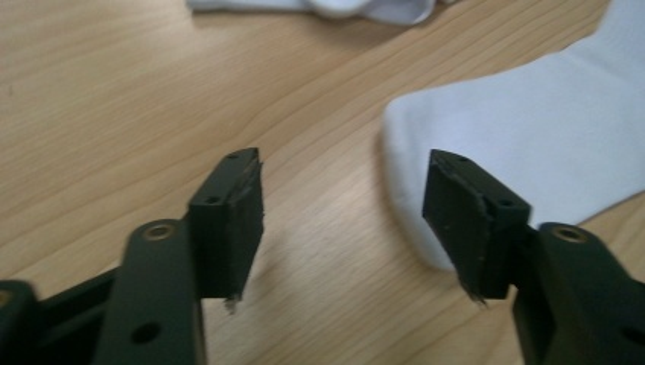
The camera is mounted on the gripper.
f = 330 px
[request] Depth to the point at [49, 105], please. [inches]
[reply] 6.2 inches
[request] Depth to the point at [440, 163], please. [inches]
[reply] 3.8 inches
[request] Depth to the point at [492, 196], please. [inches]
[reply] 3.0 inches
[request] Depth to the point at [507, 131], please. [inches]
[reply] 6.3 inches
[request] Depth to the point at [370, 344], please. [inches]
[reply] 4.6 inches
